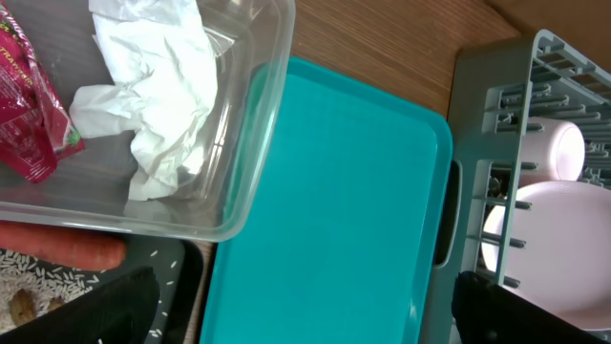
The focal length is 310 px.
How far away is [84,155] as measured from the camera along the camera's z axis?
0.247m

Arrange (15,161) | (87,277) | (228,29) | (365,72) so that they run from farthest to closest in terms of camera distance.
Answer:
(365,72) > (228,29) > (87,277) > (15,161)

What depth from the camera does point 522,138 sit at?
0.369 meters

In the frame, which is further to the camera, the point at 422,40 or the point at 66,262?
the point at 422,40

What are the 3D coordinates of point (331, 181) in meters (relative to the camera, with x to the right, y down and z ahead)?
(0.030, 0.009, 0.365)

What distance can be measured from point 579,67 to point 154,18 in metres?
0.554

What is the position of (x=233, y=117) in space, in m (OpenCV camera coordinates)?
(-0.071, -0.055, 0.303)

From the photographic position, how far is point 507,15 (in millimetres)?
502

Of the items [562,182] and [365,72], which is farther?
[562,182]

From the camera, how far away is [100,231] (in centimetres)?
24.6

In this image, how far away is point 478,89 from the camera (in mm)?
420

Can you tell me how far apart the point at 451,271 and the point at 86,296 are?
0.438 metres

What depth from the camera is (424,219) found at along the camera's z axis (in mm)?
441

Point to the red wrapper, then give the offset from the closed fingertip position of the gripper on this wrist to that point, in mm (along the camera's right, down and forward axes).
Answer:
(34, 114), offset (-189, -75, 119)

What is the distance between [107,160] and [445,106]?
0.427 m

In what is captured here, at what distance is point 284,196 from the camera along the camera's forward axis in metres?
0.337

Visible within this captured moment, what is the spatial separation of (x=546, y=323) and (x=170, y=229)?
0.613 feet

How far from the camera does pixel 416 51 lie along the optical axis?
0.417m
